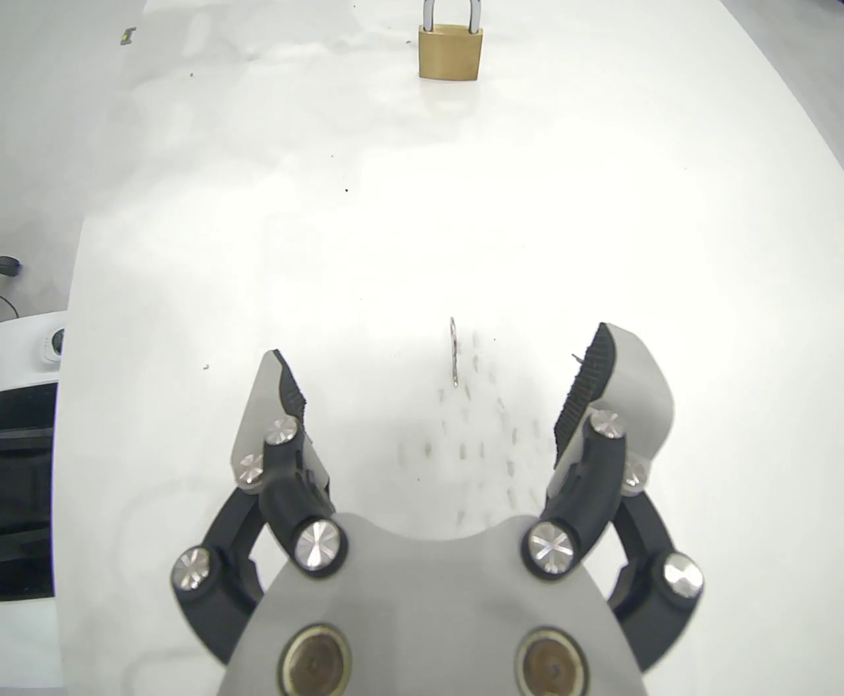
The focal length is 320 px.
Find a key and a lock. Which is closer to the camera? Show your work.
Key: at (454, 352), depth ≈ 17.0 cm
Lock: at (451, 51), depth ≈ 22.0 cm
Compare the depths: 17.0 < 22.0
Closer: key
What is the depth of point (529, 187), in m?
0.206
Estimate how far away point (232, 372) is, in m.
0.170
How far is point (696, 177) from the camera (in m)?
0.214
